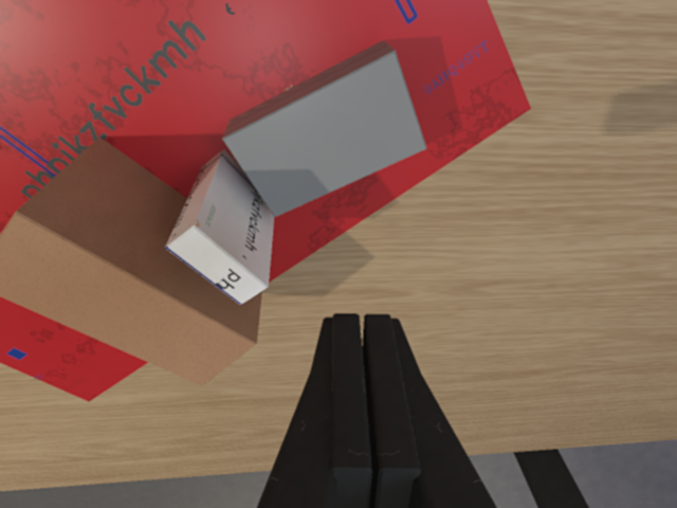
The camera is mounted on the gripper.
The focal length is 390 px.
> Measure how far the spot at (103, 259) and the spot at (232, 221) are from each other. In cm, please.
5.9
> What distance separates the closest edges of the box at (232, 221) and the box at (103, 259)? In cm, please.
1.9
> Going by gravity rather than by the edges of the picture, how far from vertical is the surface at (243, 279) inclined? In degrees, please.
90
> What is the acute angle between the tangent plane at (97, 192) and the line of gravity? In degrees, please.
0
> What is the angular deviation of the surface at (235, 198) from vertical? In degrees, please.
0
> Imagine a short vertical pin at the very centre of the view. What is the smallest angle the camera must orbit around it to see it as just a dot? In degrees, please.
37
